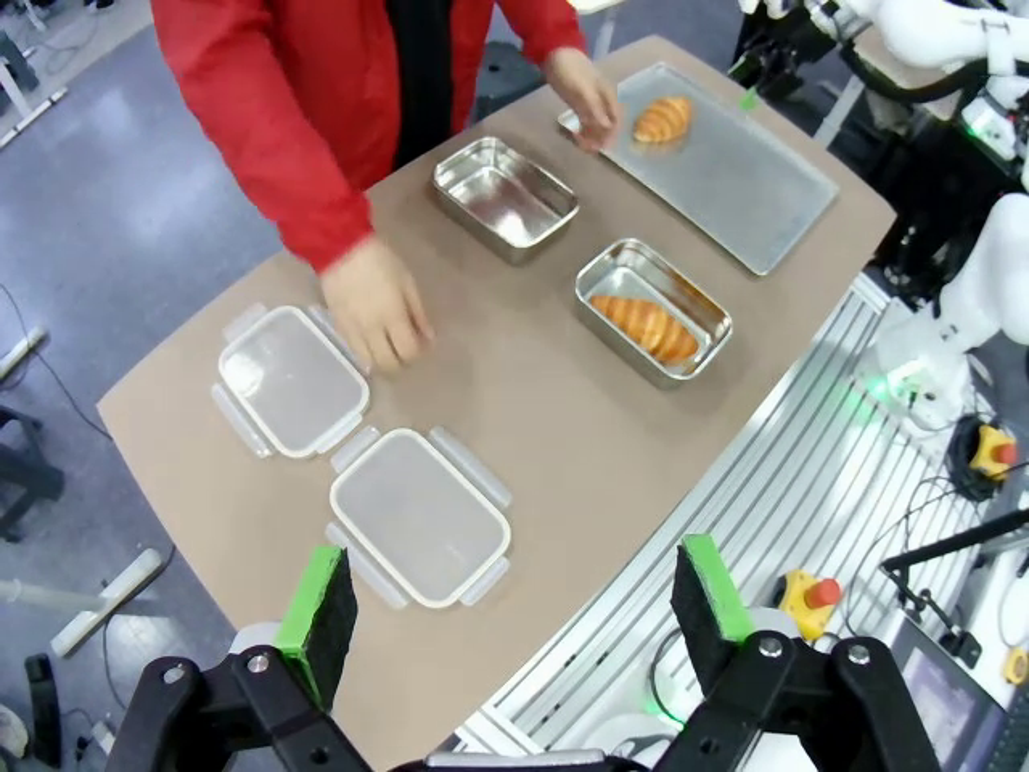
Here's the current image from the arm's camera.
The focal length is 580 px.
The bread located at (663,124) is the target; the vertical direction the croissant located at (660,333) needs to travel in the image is up.
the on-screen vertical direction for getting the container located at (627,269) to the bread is up
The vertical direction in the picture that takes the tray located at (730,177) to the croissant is down.
